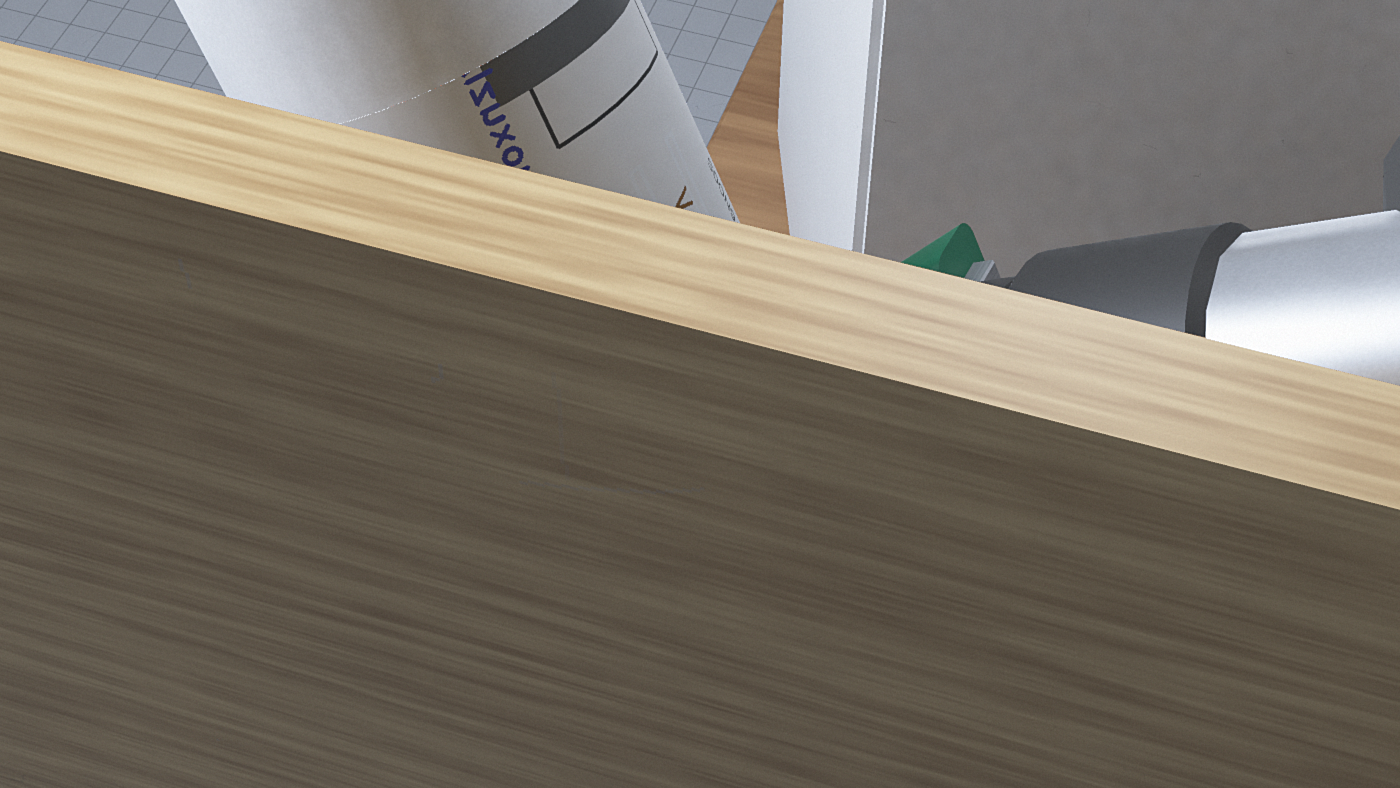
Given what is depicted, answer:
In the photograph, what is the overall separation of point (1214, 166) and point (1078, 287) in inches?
11.32

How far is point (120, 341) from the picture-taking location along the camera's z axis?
14.28 inches

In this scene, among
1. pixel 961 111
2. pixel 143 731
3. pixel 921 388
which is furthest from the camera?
pixel 961 111

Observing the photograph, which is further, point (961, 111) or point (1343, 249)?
point (961, 111)

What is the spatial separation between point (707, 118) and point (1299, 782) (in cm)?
190.0

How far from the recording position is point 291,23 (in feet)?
1.581

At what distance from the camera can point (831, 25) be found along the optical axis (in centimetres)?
81.7

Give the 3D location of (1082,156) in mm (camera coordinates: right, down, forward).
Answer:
(116, -72, 752)

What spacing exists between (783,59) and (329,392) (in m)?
0.667

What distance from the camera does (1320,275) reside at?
0.461 m

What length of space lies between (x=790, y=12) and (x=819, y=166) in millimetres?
112

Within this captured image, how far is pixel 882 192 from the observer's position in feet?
2.487

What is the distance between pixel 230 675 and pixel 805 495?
0.135m

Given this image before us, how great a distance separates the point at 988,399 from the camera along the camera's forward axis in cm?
31.2

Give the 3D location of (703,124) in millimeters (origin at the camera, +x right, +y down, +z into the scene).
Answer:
(3, -241, 2218)

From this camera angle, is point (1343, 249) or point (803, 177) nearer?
point (1343, 249)

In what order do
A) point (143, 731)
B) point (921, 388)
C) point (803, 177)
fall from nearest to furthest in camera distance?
point (921, 388) < point (143, 731) < point (803, 177)

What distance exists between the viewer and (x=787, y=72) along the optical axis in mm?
987

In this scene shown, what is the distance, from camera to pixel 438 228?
0.330 m

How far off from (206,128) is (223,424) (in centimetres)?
5.0

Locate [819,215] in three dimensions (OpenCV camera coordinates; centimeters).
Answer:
(4.2, -6.3, 88.1)

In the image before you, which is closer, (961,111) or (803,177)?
(961,111)

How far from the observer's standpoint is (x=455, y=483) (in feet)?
1.187
